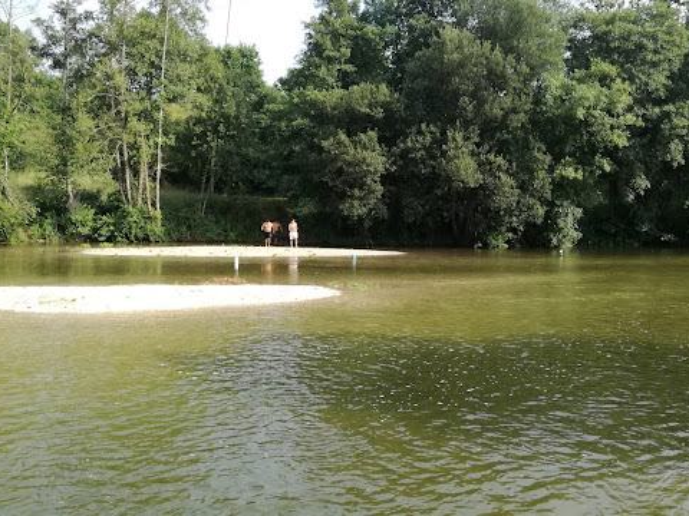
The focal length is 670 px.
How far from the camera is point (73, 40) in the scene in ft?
185

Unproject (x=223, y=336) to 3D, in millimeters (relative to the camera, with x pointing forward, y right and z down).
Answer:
(15676, -2852, 1838)

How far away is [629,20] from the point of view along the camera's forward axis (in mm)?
52085

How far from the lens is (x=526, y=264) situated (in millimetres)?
37659

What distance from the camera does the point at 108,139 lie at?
52.8m

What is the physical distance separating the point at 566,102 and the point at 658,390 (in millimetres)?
42337

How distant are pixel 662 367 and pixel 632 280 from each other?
16.9 metres

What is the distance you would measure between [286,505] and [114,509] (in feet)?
5.70

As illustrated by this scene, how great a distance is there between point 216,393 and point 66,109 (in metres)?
48.9

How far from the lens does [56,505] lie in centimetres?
675

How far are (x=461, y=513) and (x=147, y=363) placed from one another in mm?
7847

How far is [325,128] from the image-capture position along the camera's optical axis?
52373 mm

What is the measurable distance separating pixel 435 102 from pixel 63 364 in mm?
44287

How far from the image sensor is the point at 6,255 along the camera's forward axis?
38799 mm

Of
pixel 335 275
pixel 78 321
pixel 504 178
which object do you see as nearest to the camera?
pixel 78 321

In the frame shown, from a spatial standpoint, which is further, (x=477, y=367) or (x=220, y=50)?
(x=220, y=50)

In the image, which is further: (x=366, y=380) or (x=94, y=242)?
(x=94, y=242)

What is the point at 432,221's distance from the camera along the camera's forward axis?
57.0 metres

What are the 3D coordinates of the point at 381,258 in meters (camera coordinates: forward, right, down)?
(41.13, 2.20, 0.04)

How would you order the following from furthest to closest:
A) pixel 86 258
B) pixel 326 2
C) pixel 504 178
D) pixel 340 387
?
pixel 326 2
pixel 504 178
pixel 86 258
pixel 340 387

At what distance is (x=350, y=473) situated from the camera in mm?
7755

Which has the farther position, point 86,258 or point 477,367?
point 86,258

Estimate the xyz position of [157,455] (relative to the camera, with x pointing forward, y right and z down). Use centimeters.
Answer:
(818, -231, 243)
